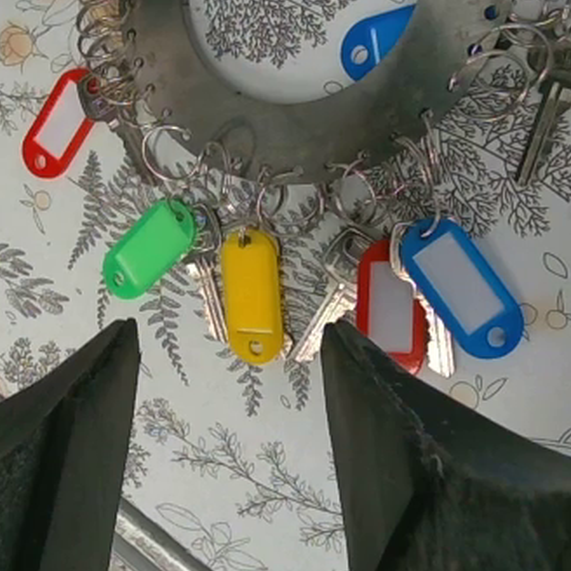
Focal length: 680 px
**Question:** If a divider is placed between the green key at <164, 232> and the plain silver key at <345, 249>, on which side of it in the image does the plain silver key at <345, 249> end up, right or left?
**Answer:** Right

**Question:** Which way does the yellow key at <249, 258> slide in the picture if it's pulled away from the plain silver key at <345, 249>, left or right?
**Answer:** Left

